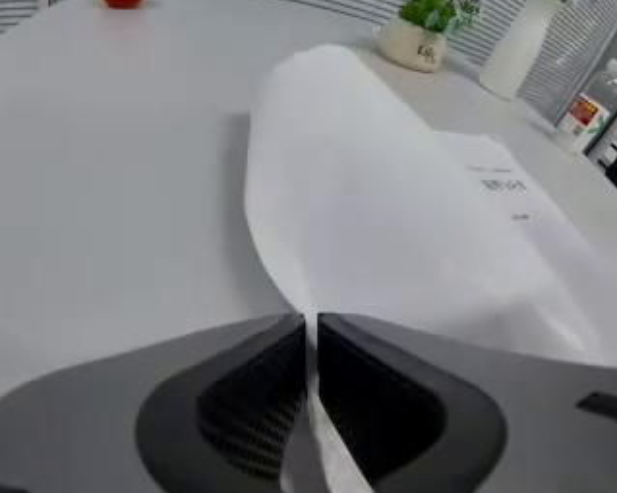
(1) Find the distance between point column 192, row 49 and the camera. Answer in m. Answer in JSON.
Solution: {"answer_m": 0.272}
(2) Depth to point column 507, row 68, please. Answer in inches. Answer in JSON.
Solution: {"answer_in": 18.2}
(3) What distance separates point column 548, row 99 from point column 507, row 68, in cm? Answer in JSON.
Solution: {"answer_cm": 111.1}
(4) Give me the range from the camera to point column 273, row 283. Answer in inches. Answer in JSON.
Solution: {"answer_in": 5.7}
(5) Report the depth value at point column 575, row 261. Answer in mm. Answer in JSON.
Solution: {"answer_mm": 202}
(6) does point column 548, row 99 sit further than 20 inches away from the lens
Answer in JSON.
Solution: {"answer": true}
